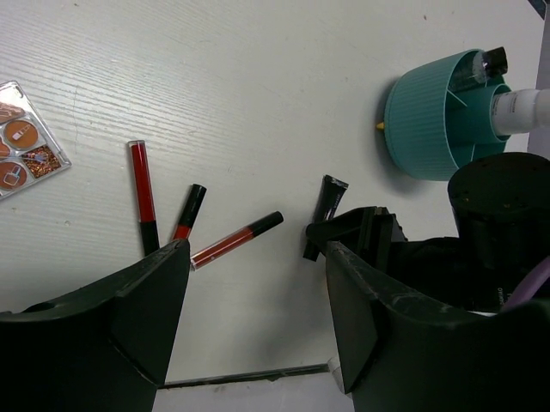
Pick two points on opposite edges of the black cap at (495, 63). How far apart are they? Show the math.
True span ≈ 2.8 cm
Edges: (494, 49), (497, 75)
Span in the image = √((497 - 494)² + (75 - 49)²) = 26 px
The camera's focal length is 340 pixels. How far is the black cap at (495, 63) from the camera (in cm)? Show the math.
Depth = focal length · true span / span in the image = 340 · 2.8 / 26 = 36.6 cm
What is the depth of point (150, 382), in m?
0.10
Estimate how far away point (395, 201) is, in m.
0.46
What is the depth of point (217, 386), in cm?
32.6
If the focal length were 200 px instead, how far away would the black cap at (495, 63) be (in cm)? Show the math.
Depth = focal length · true span / span in the image = 200 · 2.8 / 26 = 21.5 cm
